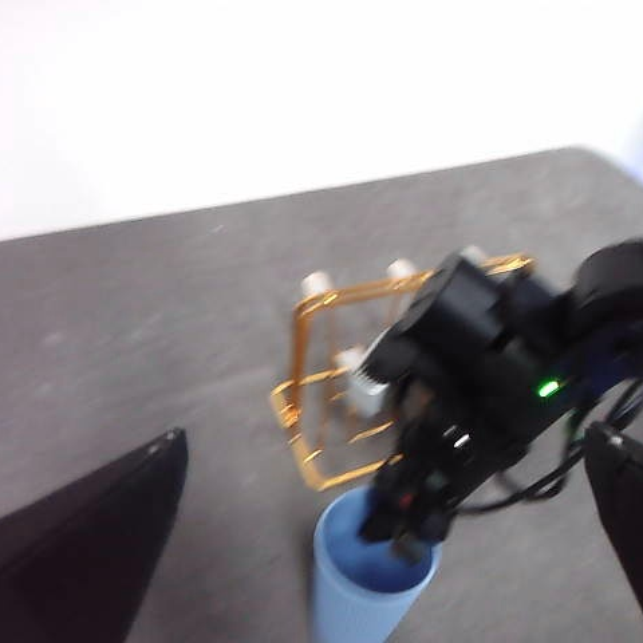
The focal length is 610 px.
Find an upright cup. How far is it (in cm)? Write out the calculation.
Location: (365, 596)
Endpoints: (313, 543), (405, 613)
Apparent size = sqrt((405 - 313)^2 + (613 - 543)^2) = 116 px
Real size: about 7.5 cm
Distance = focal length * real size / apparent size = 610 * 7.5 / 116 = 39.4 cm
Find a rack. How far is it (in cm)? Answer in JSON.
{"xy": [318, 402], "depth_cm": 62.4}
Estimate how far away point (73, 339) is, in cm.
65.0
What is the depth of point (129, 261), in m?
0.754
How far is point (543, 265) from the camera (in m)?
0.854
